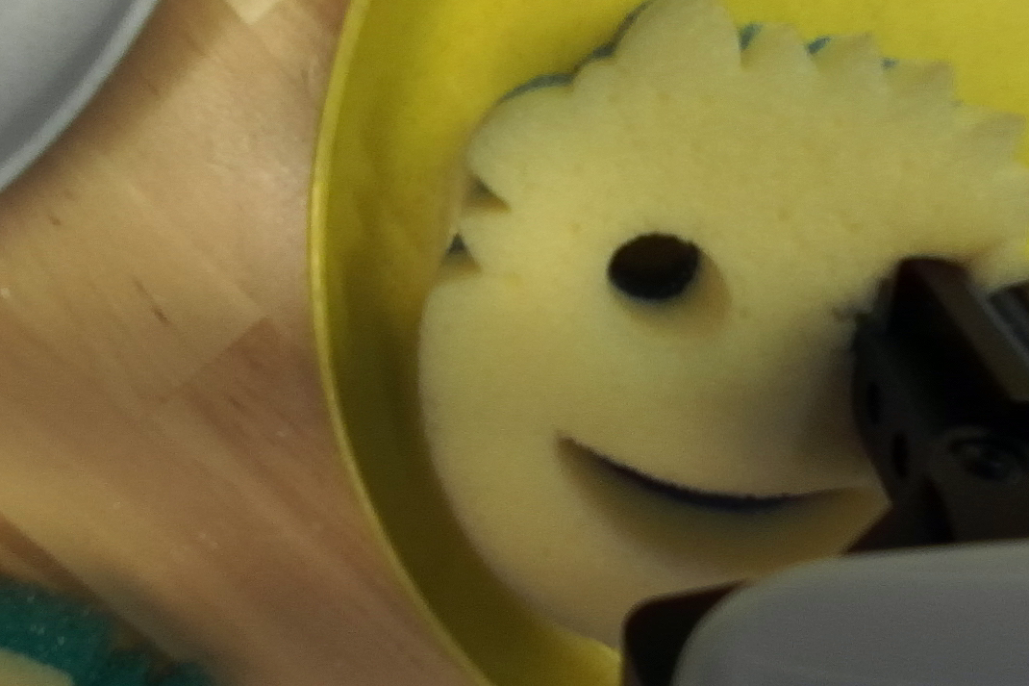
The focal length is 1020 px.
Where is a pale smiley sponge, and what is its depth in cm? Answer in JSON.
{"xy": [715, 177], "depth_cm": 14.3}
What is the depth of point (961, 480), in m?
0.11
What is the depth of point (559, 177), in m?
0.14
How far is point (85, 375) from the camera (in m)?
0.20
